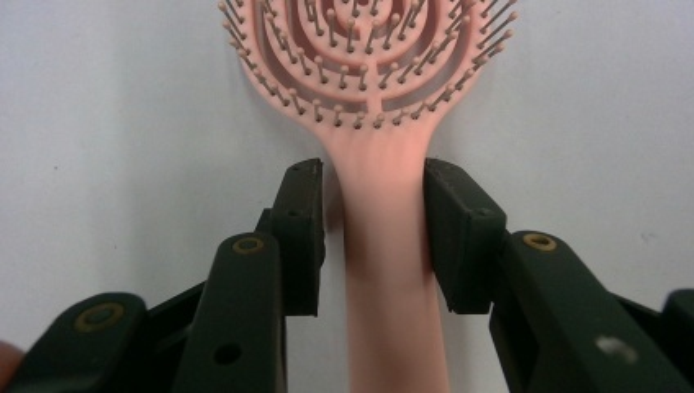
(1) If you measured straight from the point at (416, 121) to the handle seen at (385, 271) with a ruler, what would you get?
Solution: 1.4 in.
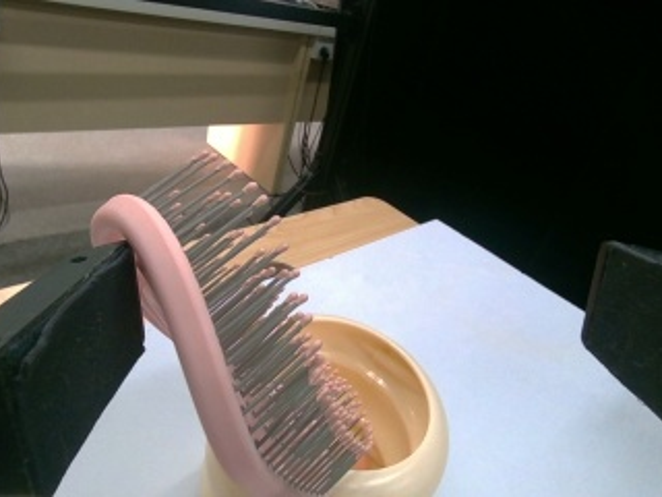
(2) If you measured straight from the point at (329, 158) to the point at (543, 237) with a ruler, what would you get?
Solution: 26.4 in.
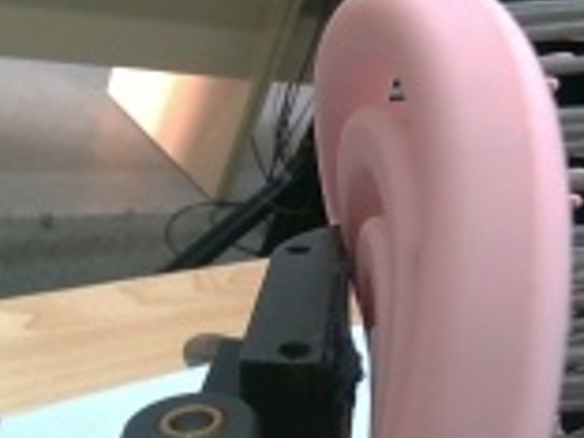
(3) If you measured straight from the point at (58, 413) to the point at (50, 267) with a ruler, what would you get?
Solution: 50.5 in.
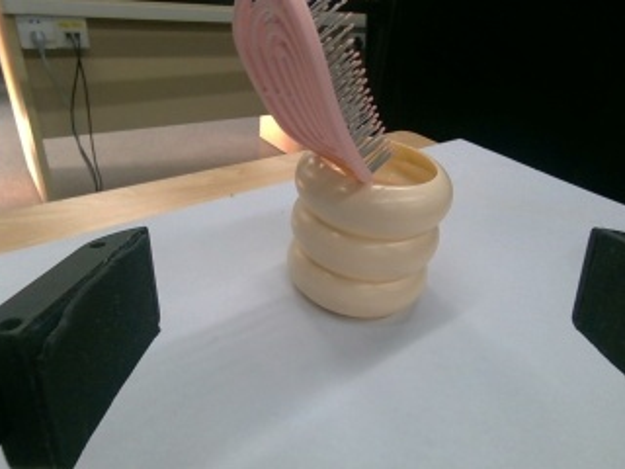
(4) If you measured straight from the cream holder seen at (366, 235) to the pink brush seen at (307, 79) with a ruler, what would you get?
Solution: 4.0 in.
